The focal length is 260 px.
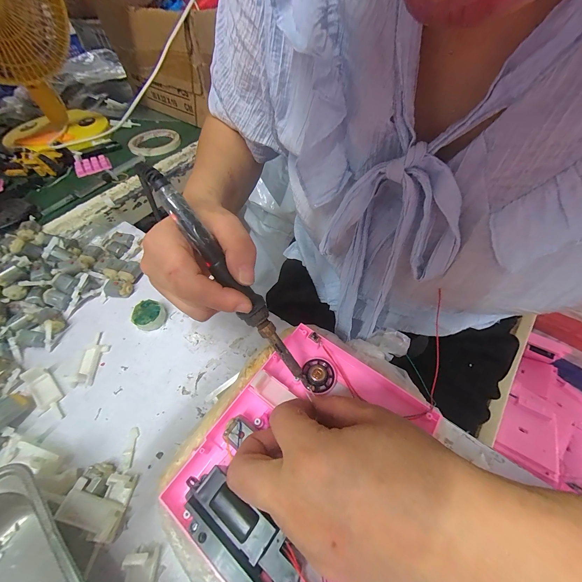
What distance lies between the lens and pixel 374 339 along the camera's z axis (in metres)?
0.258

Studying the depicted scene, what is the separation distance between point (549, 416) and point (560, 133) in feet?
2.288

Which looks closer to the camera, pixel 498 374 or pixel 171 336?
pixel 171 336

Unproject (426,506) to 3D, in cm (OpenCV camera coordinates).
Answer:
(5.5, 8.7, 10.7)

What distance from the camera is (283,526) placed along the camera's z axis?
0.426 ft

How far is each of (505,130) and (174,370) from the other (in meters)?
0.316

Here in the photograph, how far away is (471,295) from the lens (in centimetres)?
21.3

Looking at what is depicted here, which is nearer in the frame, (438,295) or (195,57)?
(438,295)

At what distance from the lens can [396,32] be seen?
0.145 meters

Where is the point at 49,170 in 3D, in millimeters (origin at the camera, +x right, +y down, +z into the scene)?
(-431, -216, 473)

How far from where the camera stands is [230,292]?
17.6 centimetres

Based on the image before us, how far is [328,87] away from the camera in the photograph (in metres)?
0.167

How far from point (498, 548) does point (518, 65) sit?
0.210 m

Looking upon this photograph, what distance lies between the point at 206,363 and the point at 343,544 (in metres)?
0.196

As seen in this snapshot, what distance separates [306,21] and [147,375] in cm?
31.0

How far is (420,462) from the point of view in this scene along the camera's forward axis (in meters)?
0.118

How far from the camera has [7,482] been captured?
0.183m

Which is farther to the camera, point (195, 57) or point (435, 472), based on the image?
point (195, 57)

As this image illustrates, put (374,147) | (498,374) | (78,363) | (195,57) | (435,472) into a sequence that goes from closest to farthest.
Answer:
1. (435,472)
2. (374,147)
3. (78,363)
4. (498,374)
5. (195,57)

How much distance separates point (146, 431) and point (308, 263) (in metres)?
0.262

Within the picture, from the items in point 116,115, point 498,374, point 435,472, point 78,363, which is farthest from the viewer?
point 116,115

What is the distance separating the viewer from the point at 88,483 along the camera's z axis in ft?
0.664

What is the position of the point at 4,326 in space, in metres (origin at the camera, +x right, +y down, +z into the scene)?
(-0.306, 0.038, 0.282)
